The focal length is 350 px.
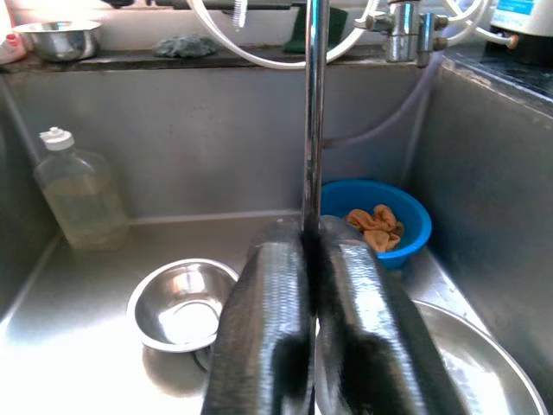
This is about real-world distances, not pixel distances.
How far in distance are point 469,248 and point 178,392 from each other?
340 mm

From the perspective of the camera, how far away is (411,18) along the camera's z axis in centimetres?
25.7

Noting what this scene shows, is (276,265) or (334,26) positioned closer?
(276,265)

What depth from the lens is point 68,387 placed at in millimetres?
321

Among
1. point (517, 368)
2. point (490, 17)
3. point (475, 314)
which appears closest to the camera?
point (517, 368)

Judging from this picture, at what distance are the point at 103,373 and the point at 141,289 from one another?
86 mm

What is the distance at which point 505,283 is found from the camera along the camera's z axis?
333 mm

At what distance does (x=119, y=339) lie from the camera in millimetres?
366

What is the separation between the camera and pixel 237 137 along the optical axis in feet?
1.535

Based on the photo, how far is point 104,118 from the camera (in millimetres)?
431

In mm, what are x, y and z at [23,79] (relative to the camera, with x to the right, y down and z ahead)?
(-294, -145, 397)

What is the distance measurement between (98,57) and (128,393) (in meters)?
0.377

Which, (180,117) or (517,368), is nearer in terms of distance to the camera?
(517,368)

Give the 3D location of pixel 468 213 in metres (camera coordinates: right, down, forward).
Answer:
(0.214, 0.009, 0.381)

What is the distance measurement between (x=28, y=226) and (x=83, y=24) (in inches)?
10.05

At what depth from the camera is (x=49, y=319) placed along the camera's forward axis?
0.384 m

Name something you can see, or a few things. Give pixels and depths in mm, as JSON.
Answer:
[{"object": "thin metal rod", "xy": [315, 113], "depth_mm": 76}]

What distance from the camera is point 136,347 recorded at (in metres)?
0.357
